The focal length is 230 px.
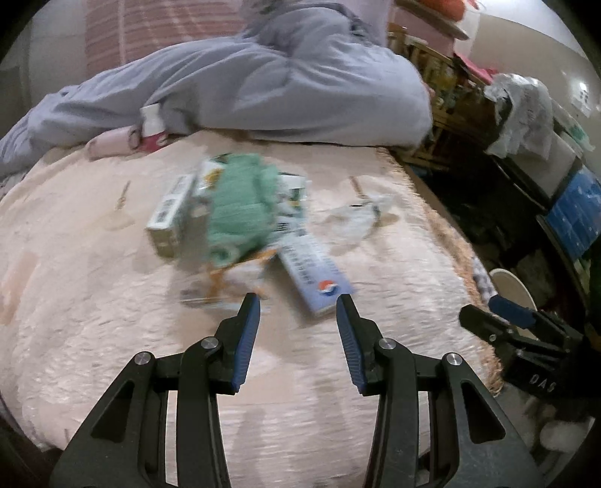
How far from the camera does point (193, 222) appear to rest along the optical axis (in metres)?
0.278

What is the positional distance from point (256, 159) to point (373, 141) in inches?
9.87

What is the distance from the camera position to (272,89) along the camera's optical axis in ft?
0.992

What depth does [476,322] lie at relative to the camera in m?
0.124

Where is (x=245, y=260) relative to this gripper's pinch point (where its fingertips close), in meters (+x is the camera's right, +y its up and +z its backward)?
(-0.038, 0.024, -0.036)

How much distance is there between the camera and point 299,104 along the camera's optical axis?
30.6 cm

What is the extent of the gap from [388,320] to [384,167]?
0.876ft

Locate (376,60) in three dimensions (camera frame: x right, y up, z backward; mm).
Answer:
(150, 349, -314)

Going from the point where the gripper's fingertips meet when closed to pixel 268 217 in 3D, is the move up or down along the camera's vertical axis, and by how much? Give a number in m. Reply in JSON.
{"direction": "up", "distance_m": 0.058}

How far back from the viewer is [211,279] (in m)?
0.162

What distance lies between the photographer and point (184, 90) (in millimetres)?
312

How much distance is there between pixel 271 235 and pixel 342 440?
7.01 inches

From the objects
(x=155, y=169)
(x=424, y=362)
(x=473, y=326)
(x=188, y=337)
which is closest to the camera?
(x=424, y=362)

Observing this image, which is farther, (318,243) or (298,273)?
(318,243)

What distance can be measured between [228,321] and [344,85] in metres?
0.351

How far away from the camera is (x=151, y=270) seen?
22.3 cm

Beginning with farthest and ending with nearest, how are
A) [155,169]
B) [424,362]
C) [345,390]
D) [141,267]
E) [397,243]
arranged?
1. [155,169]
2. [397,243]
3. [141,267]
4. [345,390]
5. [424,362]

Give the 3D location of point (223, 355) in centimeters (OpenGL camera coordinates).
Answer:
(-2.7, -4.0, -7.4)

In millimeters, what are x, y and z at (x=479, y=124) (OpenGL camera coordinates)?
(1009, 669, -850)

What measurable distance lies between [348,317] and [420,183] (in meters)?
0.413

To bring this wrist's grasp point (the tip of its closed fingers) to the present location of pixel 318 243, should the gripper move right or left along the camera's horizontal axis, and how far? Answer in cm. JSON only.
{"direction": "right", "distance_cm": 2.3}

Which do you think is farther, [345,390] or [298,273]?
[298,273]

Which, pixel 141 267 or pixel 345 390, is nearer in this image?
pixel 345 390

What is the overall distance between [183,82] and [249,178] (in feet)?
0.957

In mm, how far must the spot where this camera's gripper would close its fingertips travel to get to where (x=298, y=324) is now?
78

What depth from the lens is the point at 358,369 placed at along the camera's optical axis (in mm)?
72

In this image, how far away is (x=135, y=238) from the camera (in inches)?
9.81
